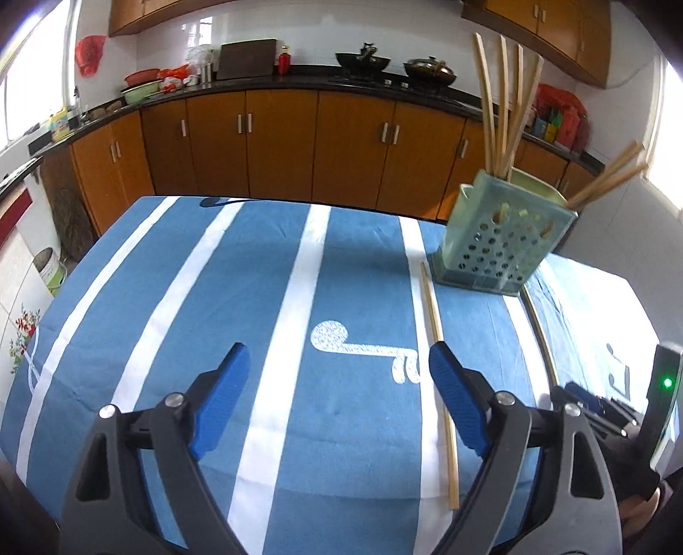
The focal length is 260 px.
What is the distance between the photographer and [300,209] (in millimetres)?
362

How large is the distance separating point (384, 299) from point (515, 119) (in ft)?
0.686

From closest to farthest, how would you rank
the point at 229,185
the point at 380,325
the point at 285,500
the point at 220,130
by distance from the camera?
the point at 285,500, the point at 380,325, the point at 220,130, the point at 229,185

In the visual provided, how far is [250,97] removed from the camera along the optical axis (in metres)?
1.036

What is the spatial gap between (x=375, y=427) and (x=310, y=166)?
4.493 feet

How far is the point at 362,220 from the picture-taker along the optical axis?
1.185 feet

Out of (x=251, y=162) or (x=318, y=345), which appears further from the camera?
(x=251, y=162)

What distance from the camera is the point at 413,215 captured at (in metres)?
1.516

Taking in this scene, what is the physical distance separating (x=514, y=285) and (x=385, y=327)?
0.629 ft

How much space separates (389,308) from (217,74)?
1.978 m

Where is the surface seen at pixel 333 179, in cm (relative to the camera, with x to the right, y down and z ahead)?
(-4.3, -54.4, 138.0)

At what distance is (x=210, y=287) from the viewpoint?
0.247 metres

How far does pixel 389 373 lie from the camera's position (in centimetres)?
20.6

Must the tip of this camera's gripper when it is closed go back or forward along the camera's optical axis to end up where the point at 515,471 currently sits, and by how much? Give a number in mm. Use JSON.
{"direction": "back", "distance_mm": 92}

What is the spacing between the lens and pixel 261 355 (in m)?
0.204

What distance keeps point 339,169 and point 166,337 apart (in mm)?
1311

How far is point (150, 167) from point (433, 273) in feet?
6.072

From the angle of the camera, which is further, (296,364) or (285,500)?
(296,364)

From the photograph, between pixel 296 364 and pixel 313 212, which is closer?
pixel 296 364

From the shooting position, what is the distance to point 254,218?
337 millimetres

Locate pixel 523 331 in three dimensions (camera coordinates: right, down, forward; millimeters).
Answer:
(215, 62, 250)

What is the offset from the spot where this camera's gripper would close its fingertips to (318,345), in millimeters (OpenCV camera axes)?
(-19, 22, 88)

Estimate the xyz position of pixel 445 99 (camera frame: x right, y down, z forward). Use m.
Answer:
(0.603, -1.039, 1.172)

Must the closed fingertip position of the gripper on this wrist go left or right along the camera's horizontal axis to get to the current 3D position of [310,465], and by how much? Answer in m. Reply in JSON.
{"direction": "left", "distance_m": 0.021}

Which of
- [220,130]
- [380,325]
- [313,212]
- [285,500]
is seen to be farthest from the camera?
[220,130]

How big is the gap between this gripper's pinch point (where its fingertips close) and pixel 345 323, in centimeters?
10.8

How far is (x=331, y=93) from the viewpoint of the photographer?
3.381ft
